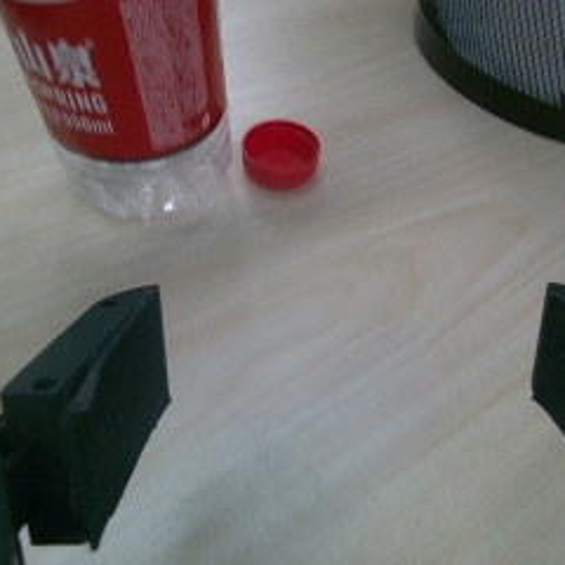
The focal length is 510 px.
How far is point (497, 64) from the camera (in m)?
0.24
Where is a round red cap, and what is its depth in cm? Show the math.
Location: (281, 147)
Edges: (243, 155), (318, 155)
Size in pixels = 318 - 243 = 75 px
True size ≈ 3.2 cm
Depth = focal length × true size / size in pixels = 510 × 3.2 / 75 = 21.8 cm
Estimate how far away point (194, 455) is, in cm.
14.6
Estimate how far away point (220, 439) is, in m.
0.15
